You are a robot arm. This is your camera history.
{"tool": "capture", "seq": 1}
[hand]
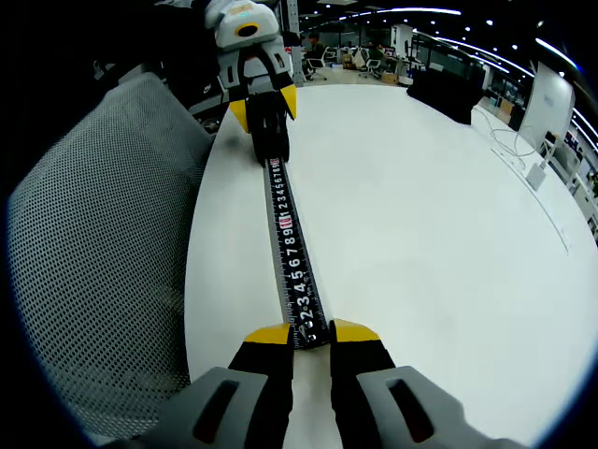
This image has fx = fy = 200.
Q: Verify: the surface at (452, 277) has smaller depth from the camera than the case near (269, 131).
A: Yes.
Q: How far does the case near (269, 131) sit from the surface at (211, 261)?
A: Roughly 0.157 m.
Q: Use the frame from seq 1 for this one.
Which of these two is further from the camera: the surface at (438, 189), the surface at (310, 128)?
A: The surface at (310, 128).
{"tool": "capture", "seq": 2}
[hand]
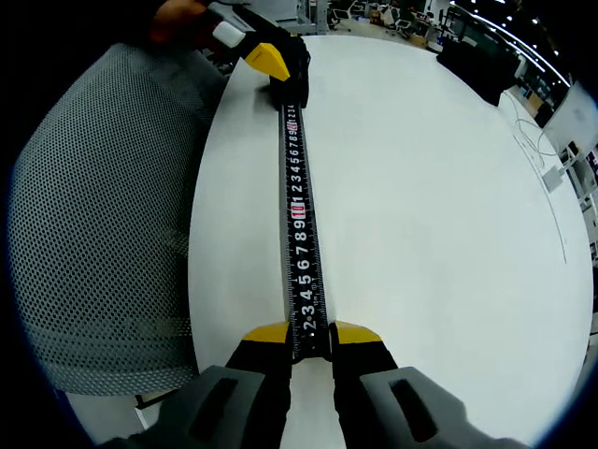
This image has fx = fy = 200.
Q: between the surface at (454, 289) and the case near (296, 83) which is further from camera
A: The case near (296, 83).
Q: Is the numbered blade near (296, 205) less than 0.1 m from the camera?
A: No.
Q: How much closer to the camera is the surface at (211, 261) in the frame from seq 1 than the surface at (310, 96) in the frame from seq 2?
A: 0.052 m.
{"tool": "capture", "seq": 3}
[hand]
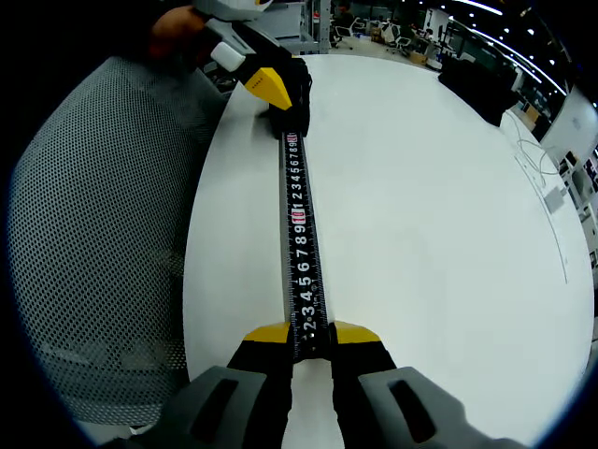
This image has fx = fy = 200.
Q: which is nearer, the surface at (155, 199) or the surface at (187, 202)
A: The surface at (155, 199).
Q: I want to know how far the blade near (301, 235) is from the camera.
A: Roughly 0.149 m.
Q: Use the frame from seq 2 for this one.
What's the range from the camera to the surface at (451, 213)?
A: Roughly 0.153 m.
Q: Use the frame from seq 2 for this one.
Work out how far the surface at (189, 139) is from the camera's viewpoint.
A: Roughly 0.209 m.
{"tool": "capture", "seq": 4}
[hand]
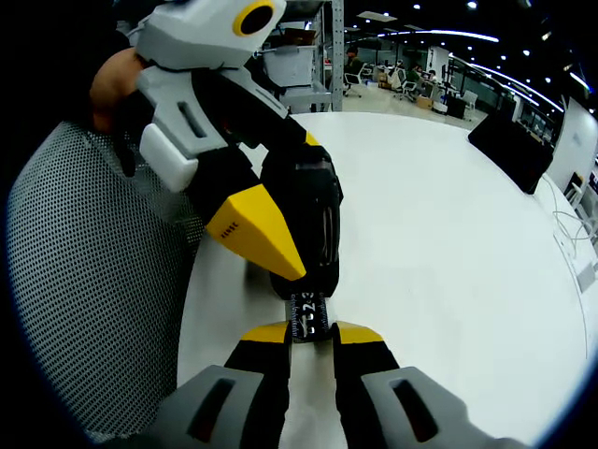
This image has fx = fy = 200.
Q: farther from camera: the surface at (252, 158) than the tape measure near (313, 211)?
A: Yes.
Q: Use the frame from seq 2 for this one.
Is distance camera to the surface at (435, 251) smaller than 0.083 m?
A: No.
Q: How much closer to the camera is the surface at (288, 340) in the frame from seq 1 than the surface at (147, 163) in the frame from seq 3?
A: 0.069 m.
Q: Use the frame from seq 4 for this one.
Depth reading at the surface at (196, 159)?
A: Roughly 0.066 m.
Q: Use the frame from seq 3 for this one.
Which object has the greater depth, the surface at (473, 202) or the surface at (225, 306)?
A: The surface at (473, 202).
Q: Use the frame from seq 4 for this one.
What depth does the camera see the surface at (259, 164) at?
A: Roughly 0.269 m.
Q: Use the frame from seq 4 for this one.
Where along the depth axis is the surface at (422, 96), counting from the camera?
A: Roughly 2.923 m.
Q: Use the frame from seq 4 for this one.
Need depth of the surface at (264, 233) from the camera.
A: Roughly 0.082 m.
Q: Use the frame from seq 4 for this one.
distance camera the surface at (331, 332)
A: Roughly 0.112 m.
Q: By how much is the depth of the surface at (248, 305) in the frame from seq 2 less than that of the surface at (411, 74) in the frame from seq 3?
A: 0.227 m.
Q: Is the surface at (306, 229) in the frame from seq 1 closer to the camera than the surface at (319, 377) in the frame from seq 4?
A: No.
